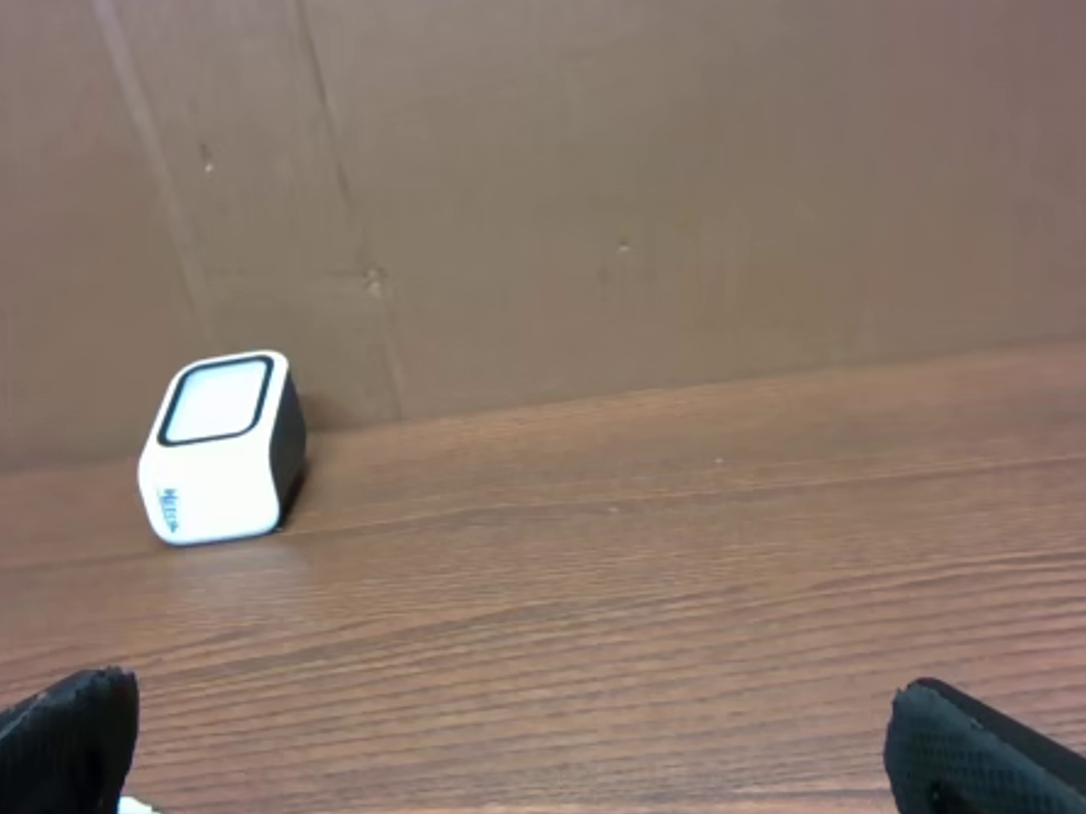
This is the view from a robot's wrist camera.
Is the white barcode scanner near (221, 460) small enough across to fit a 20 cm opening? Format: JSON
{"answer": true}
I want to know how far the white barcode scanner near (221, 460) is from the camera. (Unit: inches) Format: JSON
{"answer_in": 19.9}
